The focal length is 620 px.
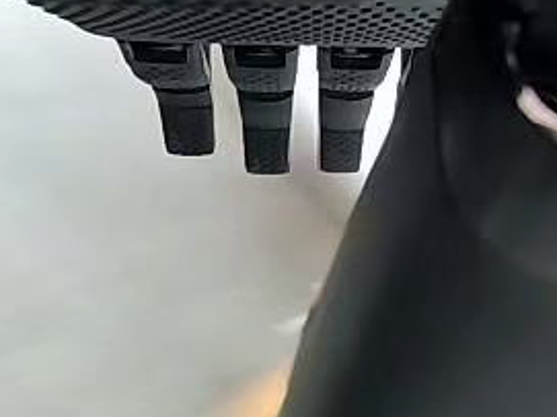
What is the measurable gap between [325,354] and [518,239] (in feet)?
0.103

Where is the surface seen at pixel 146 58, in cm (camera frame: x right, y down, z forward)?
(-2.6, -3.1, 12.7)

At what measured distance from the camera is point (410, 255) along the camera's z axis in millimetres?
63

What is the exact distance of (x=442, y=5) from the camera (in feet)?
0.215

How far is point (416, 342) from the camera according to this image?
67 mm

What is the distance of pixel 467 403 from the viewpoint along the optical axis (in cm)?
6.9

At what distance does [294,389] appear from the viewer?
89 millimetres

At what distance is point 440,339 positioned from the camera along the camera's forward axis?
0.214ft

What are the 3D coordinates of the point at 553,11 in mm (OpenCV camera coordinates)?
(24, -17, 52)

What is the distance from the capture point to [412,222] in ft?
0.204

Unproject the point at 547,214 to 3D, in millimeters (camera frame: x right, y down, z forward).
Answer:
(24, 1, 55)

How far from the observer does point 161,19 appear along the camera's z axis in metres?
0.085

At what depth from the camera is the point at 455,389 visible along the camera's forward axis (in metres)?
0.068
